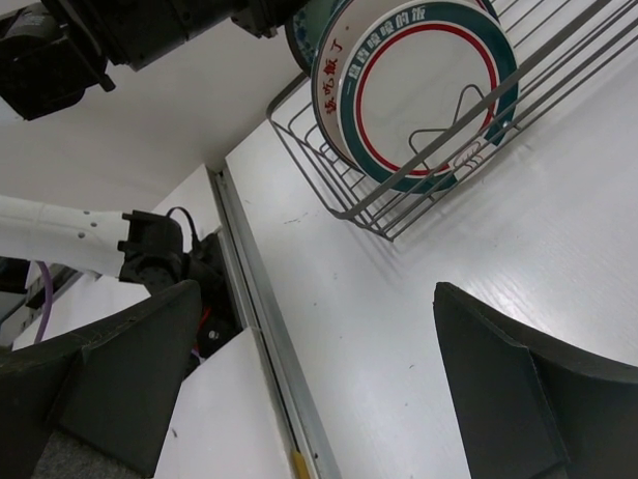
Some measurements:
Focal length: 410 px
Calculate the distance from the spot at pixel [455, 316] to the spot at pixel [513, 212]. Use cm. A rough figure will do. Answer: about 31 centimeters
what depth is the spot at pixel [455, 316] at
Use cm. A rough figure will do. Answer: about 12 centimeters
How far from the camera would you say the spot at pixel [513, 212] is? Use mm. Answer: about 386 millimeters
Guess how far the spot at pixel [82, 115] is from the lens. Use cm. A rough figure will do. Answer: about 65 centimeters
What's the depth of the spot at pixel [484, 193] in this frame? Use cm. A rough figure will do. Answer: about 41 centimeters
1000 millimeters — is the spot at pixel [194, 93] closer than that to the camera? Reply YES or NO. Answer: YES
